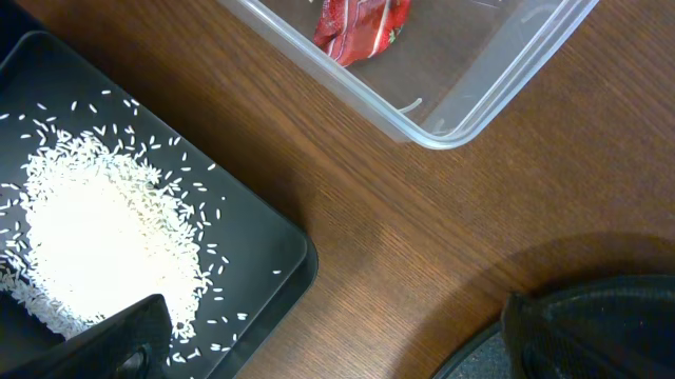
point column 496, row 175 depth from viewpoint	24.9 centimeters
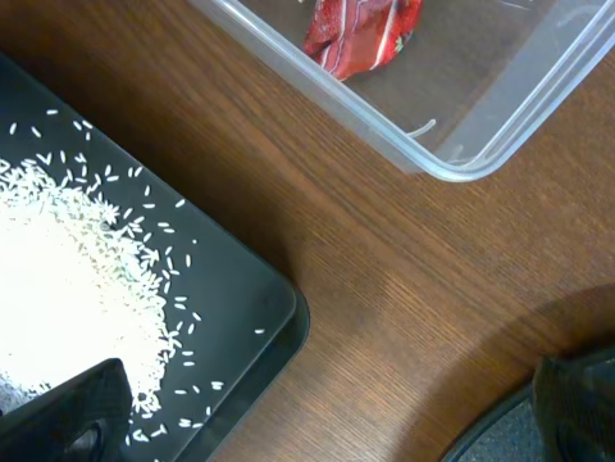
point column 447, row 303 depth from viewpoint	24.5 centimeters
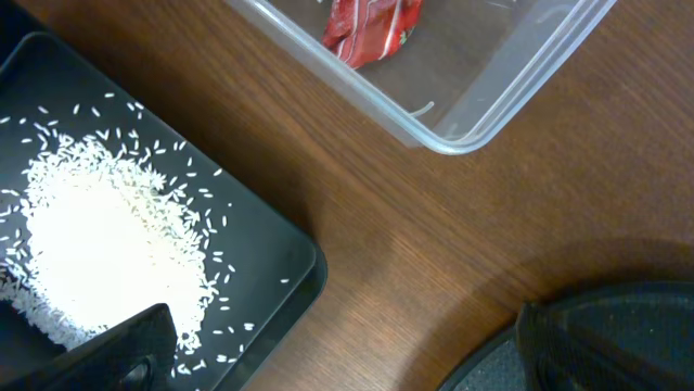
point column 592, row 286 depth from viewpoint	25.4 centimeters
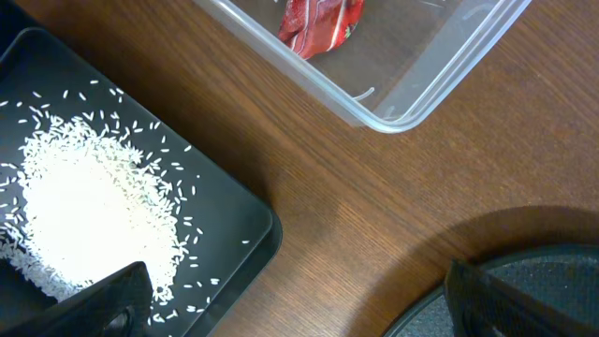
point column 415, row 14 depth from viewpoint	24.4 centimeters
